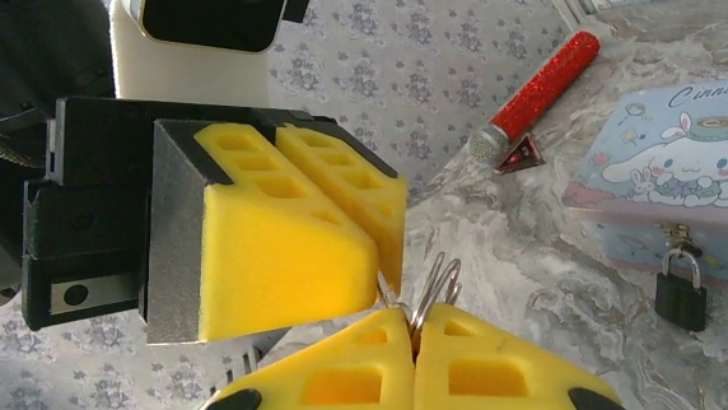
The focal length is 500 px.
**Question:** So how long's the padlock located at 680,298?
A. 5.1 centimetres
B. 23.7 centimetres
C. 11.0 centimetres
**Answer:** A

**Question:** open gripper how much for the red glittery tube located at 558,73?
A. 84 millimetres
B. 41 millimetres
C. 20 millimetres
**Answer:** B

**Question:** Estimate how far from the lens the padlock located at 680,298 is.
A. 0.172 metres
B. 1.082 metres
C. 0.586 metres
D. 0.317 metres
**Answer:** D

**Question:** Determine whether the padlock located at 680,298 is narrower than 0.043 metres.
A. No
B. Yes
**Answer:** B

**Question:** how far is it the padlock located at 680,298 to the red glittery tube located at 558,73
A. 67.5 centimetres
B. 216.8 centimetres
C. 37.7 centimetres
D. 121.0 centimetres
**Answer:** C

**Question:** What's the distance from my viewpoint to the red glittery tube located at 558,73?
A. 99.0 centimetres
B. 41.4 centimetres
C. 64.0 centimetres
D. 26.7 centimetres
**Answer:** C

